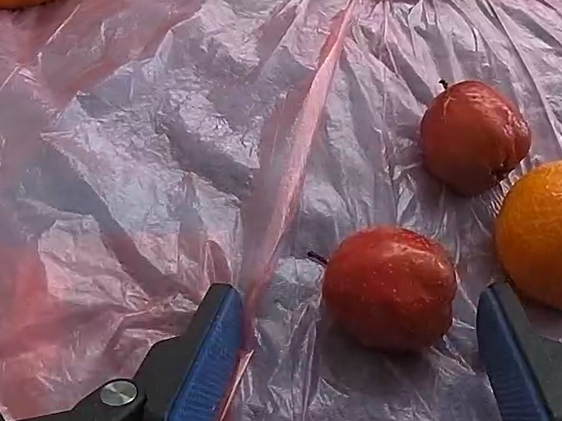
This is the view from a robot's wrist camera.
1. Is a gripper opening of 2 cm wide enough to fit around the small red fruit @ (392, 283)? Answer yes or no.
no
2. Should the small red fruit @ (392, 283) be moved right or left so that it lands in the horizontal middle of the photo?
left
